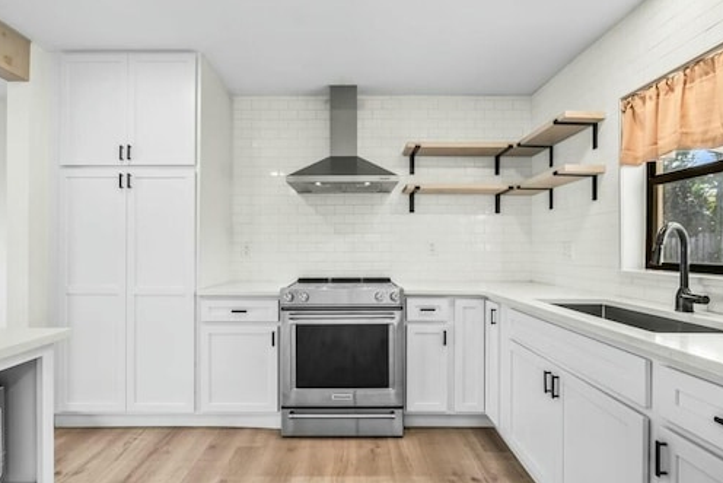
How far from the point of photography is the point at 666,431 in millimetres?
1245

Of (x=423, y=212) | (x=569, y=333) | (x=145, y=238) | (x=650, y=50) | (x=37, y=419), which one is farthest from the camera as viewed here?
(x=423, y=212)

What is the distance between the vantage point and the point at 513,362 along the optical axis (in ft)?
8.14

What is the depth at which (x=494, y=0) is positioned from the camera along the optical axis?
94.0 inches

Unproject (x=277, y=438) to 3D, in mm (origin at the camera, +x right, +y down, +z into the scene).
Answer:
(-552, 1289, 2811)

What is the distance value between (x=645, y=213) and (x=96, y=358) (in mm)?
3478

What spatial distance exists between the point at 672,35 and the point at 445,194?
6.06ft

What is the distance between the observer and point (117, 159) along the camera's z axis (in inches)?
115

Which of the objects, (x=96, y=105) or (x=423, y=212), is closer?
(x=96, y=105)

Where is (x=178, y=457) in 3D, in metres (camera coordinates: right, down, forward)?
(-1.08, 1.27, 2.50)

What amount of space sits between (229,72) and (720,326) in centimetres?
319

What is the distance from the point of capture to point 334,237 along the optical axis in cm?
372

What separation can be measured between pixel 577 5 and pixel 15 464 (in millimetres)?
3077

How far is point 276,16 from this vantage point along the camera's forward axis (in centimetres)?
252

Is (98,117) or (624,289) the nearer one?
(624,289)

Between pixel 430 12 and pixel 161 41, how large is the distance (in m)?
1.68

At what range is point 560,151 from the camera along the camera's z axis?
3332 millimetres

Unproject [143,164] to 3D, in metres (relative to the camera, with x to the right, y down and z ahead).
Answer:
(-1.47, -0.52, 2.93)

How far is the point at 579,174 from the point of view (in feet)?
8.86

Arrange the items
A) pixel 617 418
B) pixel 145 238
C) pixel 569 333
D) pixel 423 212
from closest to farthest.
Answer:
pixel 617 418, pixel 569 333, pixel 145 238, pixel 423 212

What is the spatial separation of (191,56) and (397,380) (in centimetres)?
255

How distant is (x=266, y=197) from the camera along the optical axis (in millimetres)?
3707

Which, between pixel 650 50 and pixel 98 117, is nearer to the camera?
pixel 650 50
